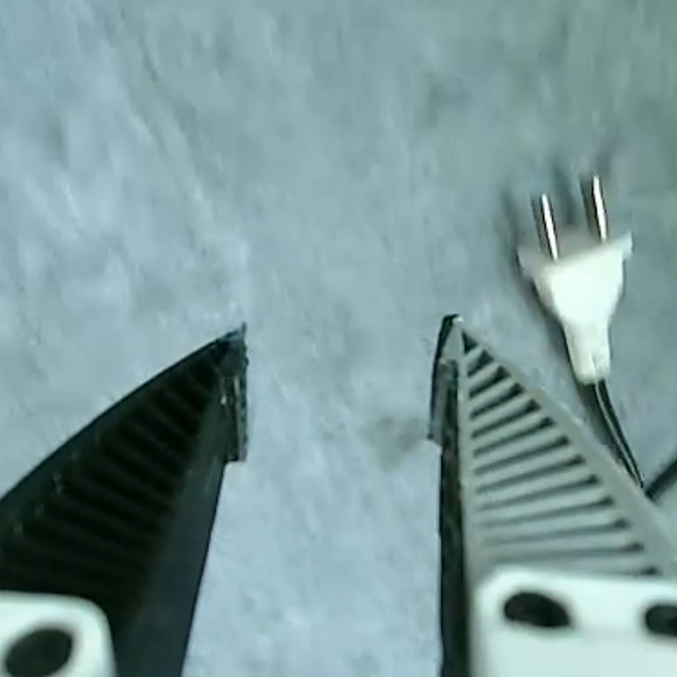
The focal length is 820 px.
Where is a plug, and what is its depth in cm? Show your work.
Pixel: (576, 267)
Endpoints: (542, 302), (624, 262)
Size in pixels = √((624 - 542)² + (302 - 262)²) = 91 px
Real size ≈ 2.0 cm
Depth = focal length × real size / size in pixels = 820 × 2.0 / 91 = 18.0 cm
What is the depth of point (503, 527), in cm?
8.6
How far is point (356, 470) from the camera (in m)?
0.21
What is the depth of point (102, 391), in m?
0.20
